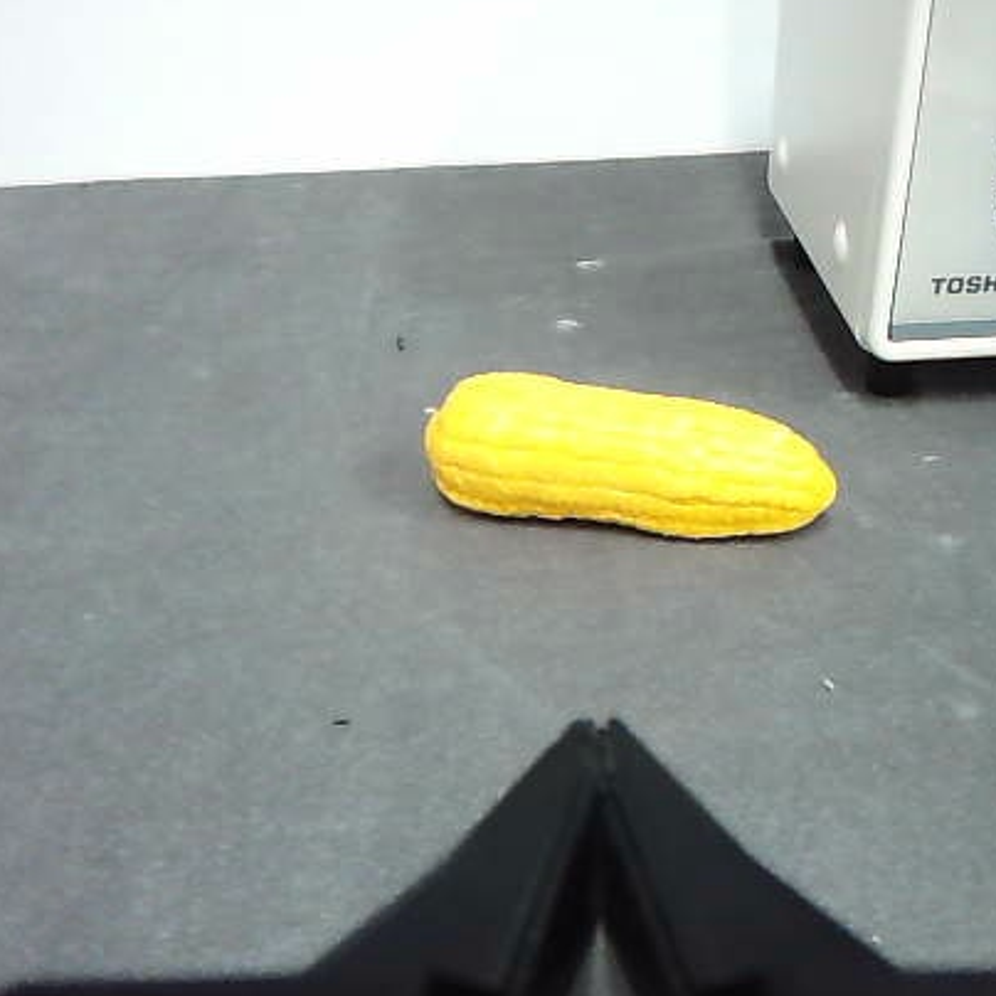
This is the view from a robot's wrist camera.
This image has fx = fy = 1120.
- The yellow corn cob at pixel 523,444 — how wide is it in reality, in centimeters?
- approximately 4.4 cm
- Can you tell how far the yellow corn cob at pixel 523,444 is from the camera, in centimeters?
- approximately 35.5 cm
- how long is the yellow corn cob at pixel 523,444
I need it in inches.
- approximately 5.3 in
